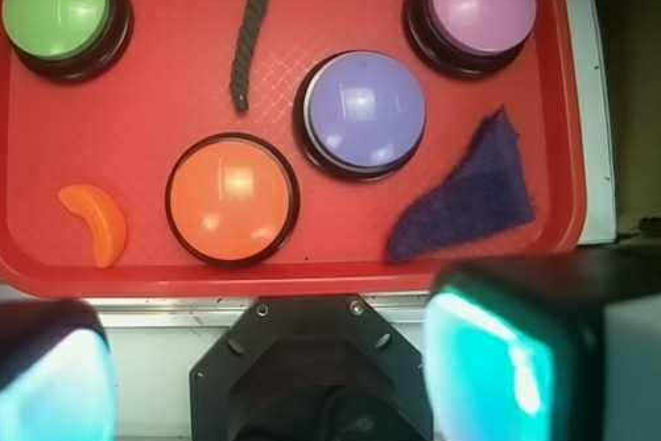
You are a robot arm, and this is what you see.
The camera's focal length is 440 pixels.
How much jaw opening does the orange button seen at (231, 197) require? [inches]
3 inches.

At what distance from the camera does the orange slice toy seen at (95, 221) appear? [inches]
11 inches.

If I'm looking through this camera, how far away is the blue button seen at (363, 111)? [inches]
10 inches.

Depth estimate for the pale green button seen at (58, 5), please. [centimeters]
27 centimeters.

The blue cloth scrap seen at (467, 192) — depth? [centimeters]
28 centimeters.

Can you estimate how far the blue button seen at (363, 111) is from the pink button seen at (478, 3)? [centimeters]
10 centimeters.

